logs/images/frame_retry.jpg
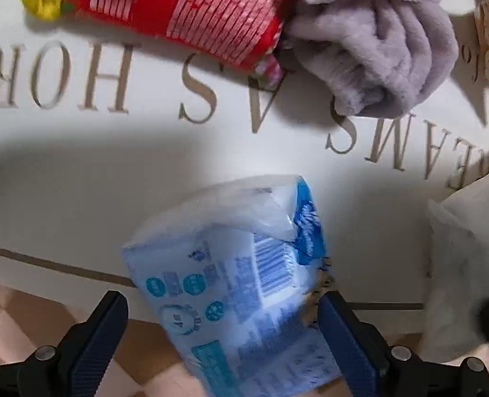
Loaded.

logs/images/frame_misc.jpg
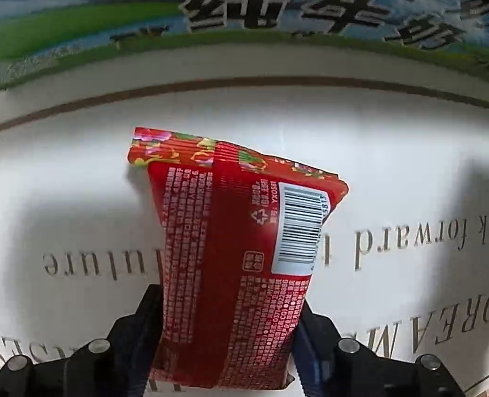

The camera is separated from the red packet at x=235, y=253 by 87 mm.
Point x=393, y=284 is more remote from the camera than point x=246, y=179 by 39 mm.
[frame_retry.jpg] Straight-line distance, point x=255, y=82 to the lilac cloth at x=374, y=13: 51 mm.
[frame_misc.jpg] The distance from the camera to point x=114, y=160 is 113 mm.
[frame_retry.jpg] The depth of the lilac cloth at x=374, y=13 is 70 mm.
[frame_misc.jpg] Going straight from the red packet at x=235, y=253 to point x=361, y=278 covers 73 mm.
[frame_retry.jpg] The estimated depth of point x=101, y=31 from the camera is 88 mm.
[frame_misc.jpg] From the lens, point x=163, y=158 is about 90 mm away.
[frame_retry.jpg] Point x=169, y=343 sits 128 mm from the camera.
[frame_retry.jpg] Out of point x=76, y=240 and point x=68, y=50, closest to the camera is point x=68, y=50.
